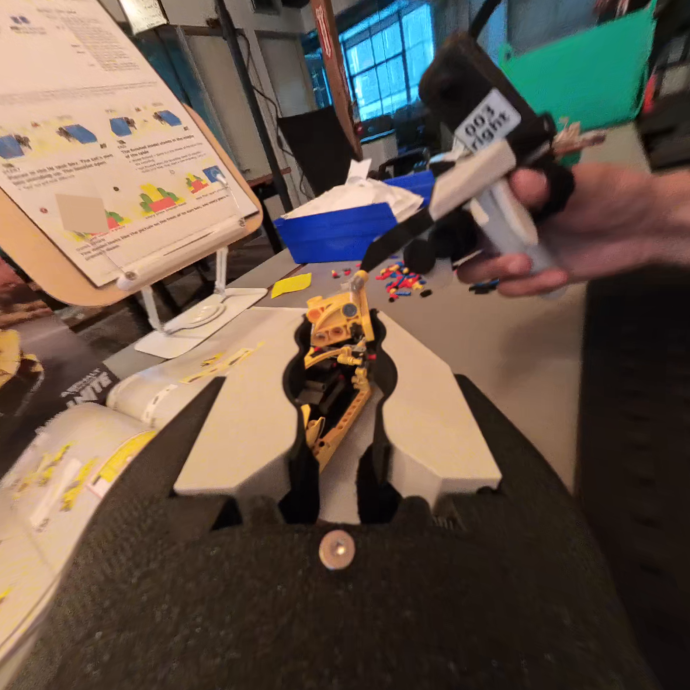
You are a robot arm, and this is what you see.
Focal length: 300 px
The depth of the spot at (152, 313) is 0.488 metres.
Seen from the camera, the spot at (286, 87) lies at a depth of 4.688 metres.
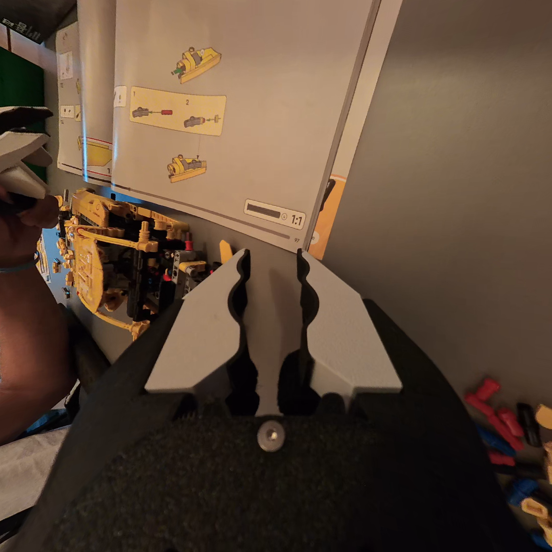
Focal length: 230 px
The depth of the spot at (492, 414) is 0.105 metres.
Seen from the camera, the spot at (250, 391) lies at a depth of 0.198 metres.
